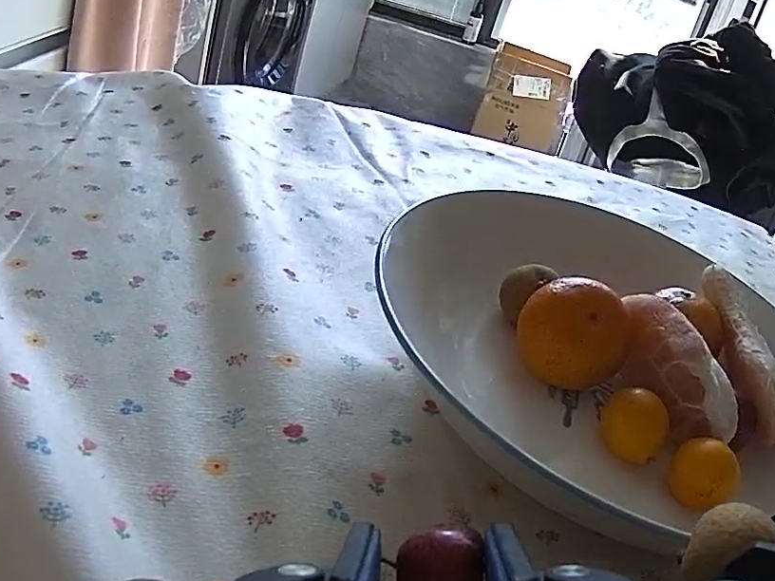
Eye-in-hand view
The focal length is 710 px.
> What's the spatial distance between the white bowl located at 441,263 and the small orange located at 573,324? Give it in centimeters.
6.0
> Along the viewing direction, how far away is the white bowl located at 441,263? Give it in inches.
10.9
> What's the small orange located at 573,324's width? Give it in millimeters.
42
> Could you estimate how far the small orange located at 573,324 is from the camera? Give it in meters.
0.252
